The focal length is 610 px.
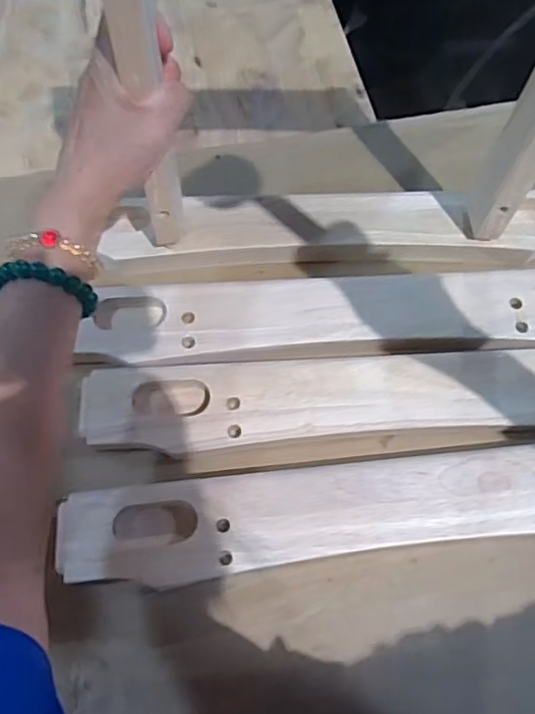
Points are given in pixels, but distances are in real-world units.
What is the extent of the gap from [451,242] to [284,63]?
33.1 centimetres

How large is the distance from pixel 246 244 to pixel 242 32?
346 mm

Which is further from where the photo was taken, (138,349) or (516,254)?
(516,254)

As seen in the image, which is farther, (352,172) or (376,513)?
(352,172)

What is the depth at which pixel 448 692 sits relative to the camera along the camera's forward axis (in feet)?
1.320

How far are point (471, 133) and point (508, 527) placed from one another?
1.251 feet

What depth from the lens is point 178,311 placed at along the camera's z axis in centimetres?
49.1

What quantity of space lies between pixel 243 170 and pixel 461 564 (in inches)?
16.06

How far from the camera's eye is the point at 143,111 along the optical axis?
1.192 ft

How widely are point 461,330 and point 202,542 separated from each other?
10.17 inches

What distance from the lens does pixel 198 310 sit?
49.2cm

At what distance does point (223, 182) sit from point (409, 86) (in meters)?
0.862

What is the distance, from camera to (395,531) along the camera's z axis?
41.4cm

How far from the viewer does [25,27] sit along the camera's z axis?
732 millimetres

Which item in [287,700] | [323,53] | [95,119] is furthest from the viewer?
[323,53]

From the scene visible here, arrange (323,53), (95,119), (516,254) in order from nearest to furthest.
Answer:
(95,119)
(516,254)
(323,53)

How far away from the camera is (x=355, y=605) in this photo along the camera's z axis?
41.7 centimetres

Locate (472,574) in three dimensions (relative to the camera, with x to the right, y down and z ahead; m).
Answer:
(0.148, 0.157, 0.433)

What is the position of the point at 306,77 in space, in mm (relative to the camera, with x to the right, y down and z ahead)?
(45, -318, 691)

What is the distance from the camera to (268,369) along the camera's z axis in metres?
0.477

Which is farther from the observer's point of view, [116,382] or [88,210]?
[116,382]

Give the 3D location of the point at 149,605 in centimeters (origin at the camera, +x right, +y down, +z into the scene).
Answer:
(-8.4, 17.7, 43.2)

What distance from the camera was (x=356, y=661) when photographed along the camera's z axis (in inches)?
16.07
